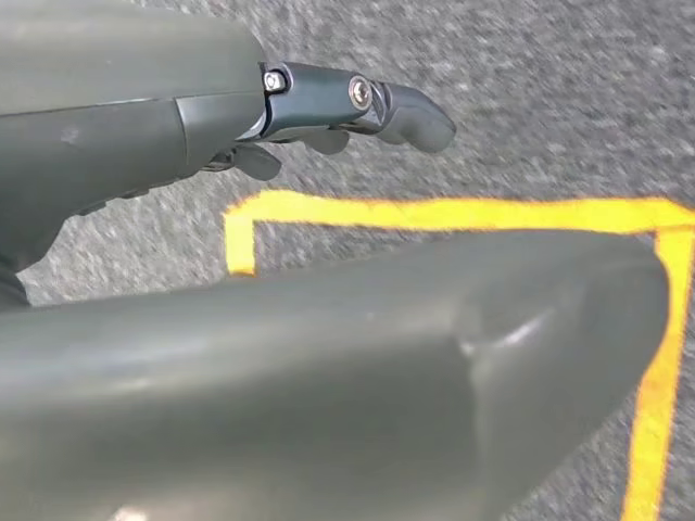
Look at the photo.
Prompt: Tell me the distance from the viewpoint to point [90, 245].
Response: 51.9 cm

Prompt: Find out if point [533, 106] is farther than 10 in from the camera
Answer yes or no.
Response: Yes

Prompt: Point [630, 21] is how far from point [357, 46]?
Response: 22.6 cm

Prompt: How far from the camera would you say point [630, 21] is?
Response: 38.6 cm

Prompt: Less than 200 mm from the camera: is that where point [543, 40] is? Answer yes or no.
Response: No

